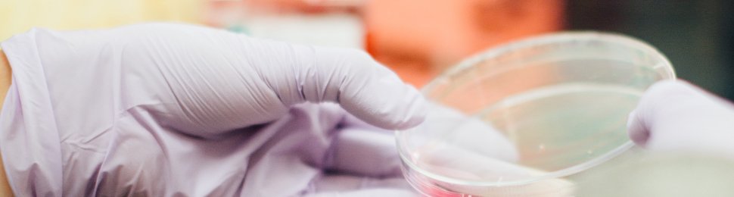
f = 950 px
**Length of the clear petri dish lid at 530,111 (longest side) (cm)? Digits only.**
9.4

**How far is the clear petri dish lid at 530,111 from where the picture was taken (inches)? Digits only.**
13.2

